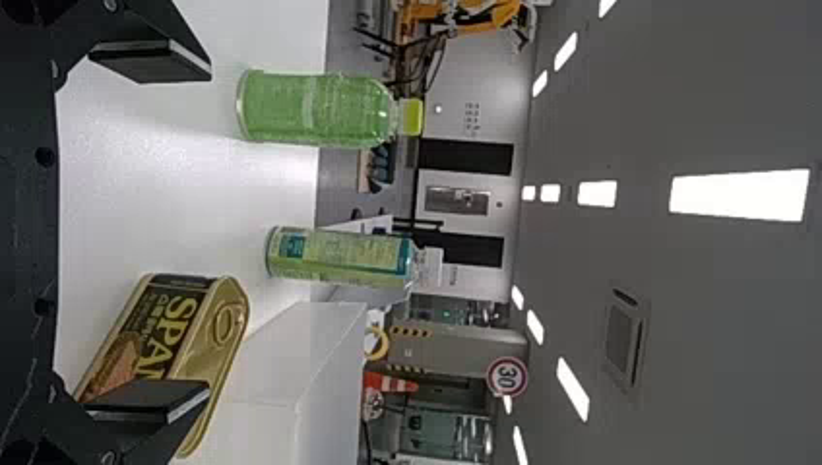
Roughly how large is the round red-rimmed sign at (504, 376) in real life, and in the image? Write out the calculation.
Physical size ≈ 45.2 cm
Endpoints: (487, 376), (528, 376)
Size in pixels = 528 − 487 = 41 px
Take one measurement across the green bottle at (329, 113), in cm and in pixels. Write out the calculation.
Physical size ≈ 5.7 cm
Endpoints: (327, 147), (332, 77)
Size in pixels = √((332 − 327)² + (147 − 77)²) = 70 px
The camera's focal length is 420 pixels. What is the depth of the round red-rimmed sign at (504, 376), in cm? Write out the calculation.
Depth = focal length × physical size / size in pixels = 420 × 45.2 / 41 = 463.0 cm
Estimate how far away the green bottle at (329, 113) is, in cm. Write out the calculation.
Depth = focal length × physical size / size in pixels = 420 × 5.7 / 70 = 34.2 cm
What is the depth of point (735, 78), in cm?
270.2
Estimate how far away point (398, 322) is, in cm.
853.7
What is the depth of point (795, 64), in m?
2.22
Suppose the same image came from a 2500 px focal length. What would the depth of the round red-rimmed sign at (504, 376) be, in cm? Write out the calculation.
Depth = focal length × physical size / size in pixels = 2500 × 45.2 / 41 = 2756.1 cm
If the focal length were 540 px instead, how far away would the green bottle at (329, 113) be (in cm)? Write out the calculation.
Depth = focal length × physical size / size in pixels = 540 × 5.7 / 70 = 44.0 cm
